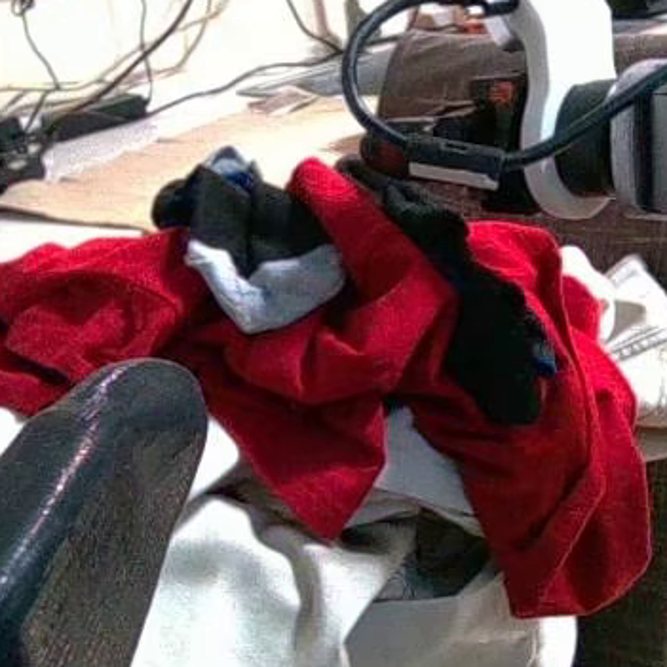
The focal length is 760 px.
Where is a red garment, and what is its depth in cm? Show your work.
Location: (555, 487)
Edges: (277, 491), (377, 210)
Size in the image = √((377 − 277)² + (491 − 210)²) = 298 px
True size ≈ 13.0 cm
Distance = focal length × true size ÷ size in the image = 760 × 13.0 ÷ 298 = 33.2 cm
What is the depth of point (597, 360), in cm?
37.6
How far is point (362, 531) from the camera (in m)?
0.321
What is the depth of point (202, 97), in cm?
103.6
